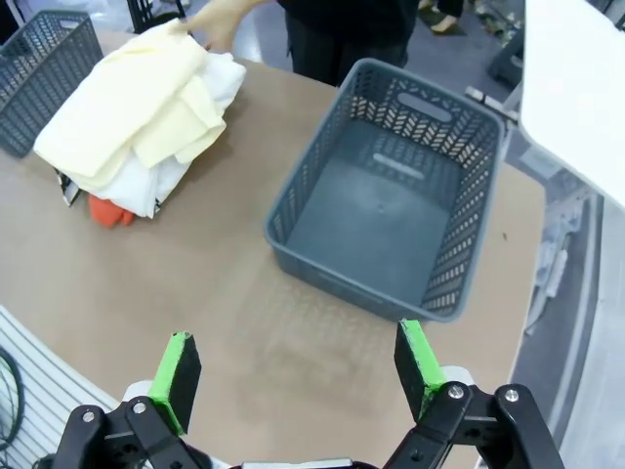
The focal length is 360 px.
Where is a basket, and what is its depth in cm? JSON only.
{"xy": [376, 220], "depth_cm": 49.8}
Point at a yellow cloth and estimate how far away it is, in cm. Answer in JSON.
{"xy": [144, 102], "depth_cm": 38.4}
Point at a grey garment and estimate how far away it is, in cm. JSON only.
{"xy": [324, 59], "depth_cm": 79.1}
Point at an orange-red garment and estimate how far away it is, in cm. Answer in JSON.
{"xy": [107, 214], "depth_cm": 44.0}
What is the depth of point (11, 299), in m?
0.421
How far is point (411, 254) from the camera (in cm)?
48.4
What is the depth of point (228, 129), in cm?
53.7
